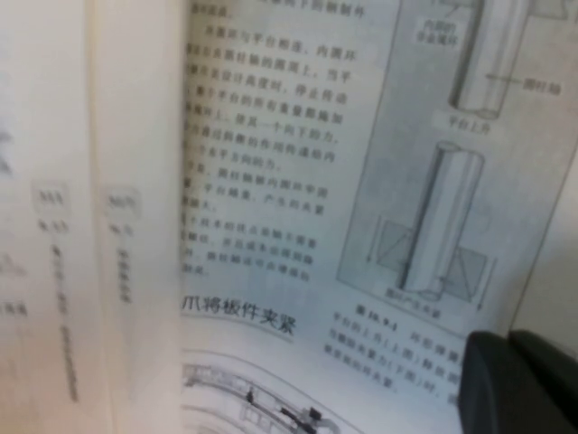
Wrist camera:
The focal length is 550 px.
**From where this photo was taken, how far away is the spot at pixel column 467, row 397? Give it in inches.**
~4.5 inches

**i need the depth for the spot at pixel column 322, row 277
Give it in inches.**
~6.0 inches

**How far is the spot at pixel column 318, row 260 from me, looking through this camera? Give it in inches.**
~6.0 inches

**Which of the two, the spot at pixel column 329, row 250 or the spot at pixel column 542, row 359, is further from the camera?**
the spot at pixel column 329, row 250

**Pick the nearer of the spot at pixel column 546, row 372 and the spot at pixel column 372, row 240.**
the spot at pixel column 546, row 372

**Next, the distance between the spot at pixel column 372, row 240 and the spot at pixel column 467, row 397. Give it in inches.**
~1.8 inches

